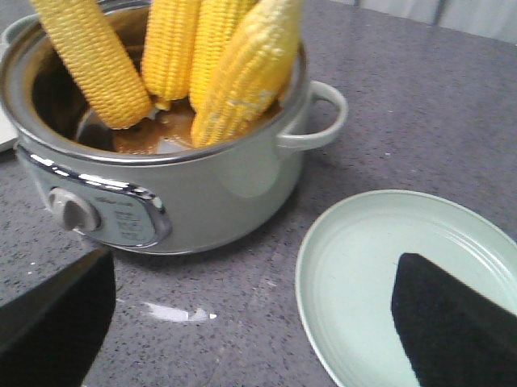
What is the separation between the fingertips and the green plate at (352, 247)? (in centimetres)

approx. 25.2 centimetres

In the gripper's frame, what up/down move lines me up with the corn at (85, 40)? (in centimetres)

6.0 centimetres up

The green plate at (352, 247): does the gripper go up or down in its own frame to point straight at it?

down

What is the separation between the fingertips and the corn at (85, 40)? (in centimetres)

approx. 28.2 centimetres

